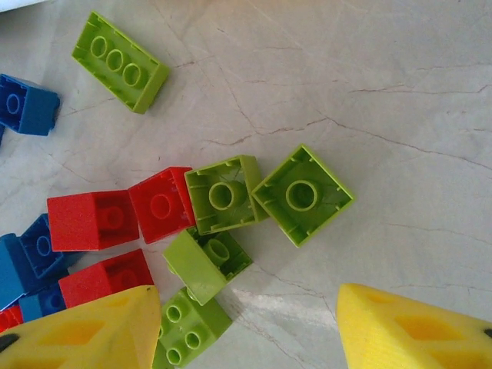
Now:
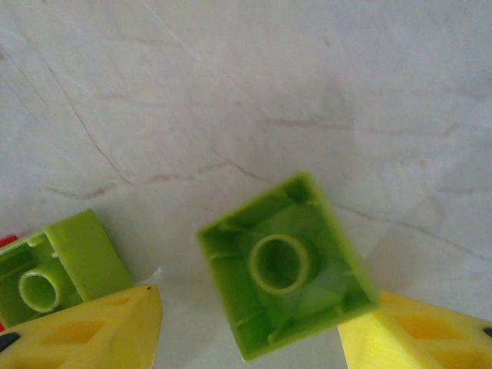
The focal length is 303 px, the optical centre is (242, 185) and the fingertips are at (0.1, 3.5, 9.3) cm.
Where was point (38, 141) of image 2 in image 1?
[206, 111]
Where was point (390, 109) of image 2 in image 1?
[438, 78]
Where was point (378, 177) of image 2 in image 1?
[431, 123]
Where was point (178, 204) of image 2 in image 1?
[291, 146]
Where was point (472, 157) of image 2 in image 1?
out of view
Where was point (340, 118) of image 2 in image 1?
[404, 86]
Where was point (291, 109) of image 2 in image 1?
[371, 82]
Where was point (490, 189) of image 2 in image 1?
out of view
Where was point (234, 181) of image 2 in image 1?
[330, 130]
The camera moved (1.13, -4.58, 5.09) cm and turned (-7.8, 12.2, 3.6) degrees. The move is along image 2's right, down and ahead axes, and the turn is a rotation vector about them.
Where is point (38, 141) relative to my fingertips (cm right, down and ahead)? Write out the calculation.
In image 1: (206, 111)
Lens distortion: small
With the camera's turn undone = (206, 111) rotated by (7.8, -12.2, -3.6) degrees = (128, 65)
Disparity in x = 128 − 38 = 90 px
Pixels from centre = 128 − 242 = -114 px
Depth = (focal length × move right − pixels from centre × move ahead) / disparity = (303 × 1.13 − (-114) × 5.09) / 90 = (342.39 − (-580.26)) / 90 = 922.65 / 90 = 10.3 cm
Right of the camera = (x − centre x) × depth / focal length = (38 − 242) × 10.3 / 303 = -6.9 cm
Down from the camera = (y − centre y) × depth / focal length = (141 − 185) × 10.3 / 303 = -1.5 cm
From the fingertips = (right, down, depth) − fingertips = (-6.9, -1.5, 10.3) − (0.1, 3.5, 9.3) = (-7.0, -5.0, 1.0) cm
If I closed now, would that point be between the fingertips? no
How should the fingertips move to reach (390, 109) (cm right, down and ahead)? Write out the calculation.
In image 1: (438, 78)
Lens distortion: small
With the camera's turn undone = (438, 78) rotated by (7.8, -12.2, -3.6) degrees = (357, 33)
Disparity in y = 33 − 109 = -76 px
Pixels from centre = 33 − 185 = -152 px
Depth = (focal length × move down − pixels from centre × move ahead) / disparity = (303 × (-4.58) − (-152) × 5.09) / (-76) = (-1387.74 − (-773.68)) / (-76) = -614.06 / (-76) = 8.1 cm
Right of the camera = (x − centre x) × depth / focal length = (390 − 242) × 8.1 / 303 = 4.0 cm
Down from the camera = (y − centre y) × depth / focal length = (109 − 185) × 8.1 / 303 = -2.0 cm
From the fingertips = (right, down, depth) − fingertips = (4.0, -2.0, 8.1) − (0.1, 3.5, 9.3) = (3.9, -5.5, -1.2) cm
If I closed now, would that point be between the fingertips? no
